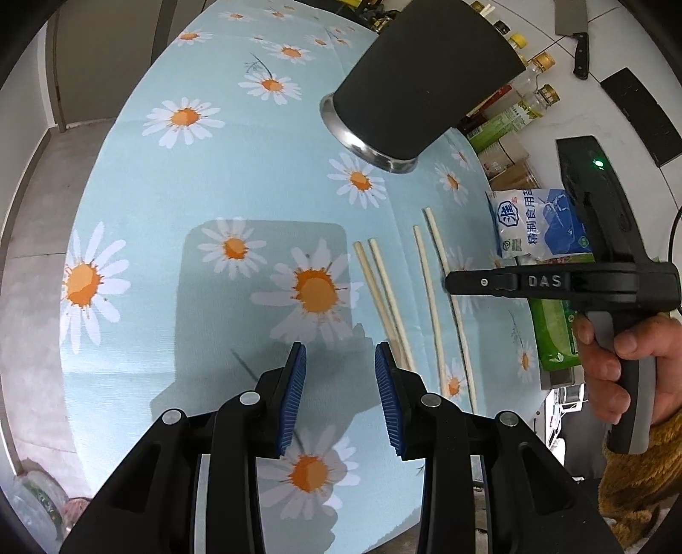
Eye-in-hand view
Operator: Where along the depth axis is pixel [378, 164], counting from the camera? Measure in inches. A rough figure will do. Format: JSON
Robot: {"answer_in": 9}
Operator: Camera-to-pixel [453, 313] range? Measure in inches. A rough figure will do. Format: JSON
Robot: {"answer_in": 8}
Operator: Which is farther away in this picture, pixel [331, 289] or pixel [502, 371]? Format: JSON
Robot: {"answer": "pixel [502, 371]"}
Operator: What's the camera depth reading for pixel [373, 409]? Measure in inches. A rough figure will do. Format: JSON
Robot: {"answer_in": 6}
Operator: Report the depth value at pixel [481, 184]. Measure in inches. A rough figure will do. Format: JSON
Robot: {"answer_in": 14}
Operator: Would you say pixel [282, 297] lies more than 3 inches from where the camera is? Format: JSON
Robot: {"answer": true}
